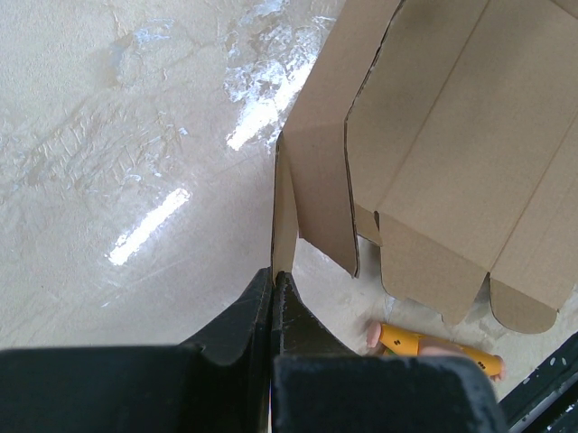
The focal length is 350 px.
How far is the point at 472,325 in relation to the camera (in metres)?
0.248

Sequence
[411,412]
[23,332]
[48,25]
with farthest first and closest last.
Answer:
[23,332], [48,25], [411,412]

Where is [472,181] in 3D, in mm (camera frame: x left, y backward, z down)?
(-116, -228, -25)

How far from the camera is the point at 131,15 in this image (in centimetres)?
20.0

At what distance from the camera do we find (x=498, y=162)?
0.229m

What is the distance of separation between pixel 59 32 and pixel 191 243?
5.56 inches

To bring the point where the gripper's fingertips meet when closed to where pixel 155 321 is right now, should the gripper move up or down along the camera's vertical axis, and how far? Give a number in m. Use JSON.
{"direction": "down", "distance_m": 0.041}

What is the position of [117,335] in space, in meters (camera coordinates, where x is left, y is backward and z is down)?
(0.114, -0.224, 0.074)

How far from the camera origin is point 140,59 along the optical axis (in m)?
0.204

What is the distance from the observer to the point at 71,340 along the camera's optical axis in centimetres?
22.2

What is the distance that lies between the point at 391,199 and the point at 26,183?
22.2 cm

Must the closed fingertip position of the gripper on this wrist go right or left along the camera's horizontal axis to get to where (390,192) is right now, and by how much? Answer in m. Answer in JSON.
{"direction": "right", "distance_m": 0.069}

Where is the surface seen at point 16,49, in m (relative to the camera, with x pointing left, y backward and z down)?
(0.157, -0.197, -0.096)

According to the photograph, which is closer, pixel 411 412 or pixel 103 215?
pixel 411 412

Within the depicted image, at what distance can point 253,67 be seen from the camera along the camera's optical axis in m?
0.211

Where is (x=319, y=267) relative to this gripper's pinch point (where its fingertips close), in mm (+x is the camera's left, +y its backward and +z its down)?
(-24, -83, 7)

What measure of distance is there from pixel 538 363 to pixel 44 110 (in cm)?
37.1

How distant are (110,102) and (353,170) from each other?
0.494 ft

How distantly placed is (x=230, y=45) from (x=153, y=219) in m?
0.115

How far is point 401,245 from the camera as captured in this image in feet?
0.722

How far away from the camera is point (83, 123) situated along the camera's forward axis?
8.08 inches

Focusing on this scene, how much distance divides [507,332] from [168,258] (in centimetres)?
24.2

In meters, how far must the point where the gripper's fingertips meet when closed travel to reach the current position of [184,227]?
0.095

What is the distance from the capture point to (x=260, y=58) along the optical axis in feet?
0.690

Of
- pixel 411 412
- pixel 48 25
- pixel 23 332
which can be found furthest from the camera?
pixel 23 332

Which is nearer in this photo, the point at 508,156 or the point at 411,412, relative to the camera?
the point at 411,412

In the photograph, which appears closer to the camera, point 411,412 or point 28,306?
point 411,412
